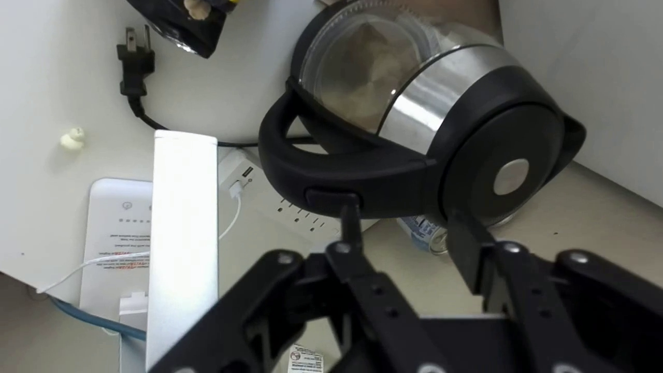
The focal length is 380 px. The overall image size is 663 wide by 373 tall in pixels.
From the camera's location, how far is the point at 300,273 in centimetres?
11.6

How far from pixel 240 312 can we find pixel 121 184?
0.329m

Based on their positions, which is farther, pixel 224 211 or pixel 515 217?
pixel 515 217

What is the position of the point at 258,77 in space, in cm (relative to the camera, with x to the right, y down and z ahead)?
(-7.3, -10.7, 36.7)

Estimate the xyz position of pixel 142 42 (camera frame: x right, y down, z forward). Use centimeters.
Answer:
(-15.6, -11.9, 31.1)

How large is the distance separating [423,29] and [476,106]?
89mm

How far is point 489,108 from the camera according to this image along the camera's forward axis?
0.708 feet

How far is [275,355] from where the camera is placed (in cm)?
10.8

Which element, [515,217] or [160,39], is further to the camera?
[515,217]

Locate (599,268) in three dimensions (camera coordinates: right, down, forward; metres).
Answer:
(0.078, 0.024, 0.112)

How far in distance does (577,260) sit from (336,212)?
141 mm

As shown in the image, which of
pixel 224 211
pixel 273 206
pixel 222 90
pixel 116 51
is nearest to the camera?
pixel 116 51

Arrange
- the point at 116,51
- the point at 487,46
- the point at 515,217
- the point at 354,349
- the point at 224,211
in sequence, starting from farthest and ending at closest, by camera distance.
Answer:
1. the point at 515,217
2. the point at 224,211
3. the point at 116,51
4. the point at 487,46
5. the point at 354,349

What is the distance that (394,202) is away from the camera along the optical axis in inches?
9.18

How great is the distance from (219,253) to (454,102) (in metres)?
0.323

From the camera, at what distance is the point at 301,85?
1.123ft

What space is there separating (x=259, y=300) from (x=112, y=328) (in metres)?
0.369

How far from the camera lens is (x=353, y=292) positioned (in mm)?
95

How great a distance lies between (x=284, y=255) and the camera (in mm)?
118

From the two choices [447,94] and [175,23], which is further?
[175,23]

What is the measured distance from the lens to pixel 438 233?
0.434 m

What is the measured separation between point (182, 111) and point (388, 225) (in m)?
0.313

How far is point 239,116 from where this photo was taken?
0.380 metres
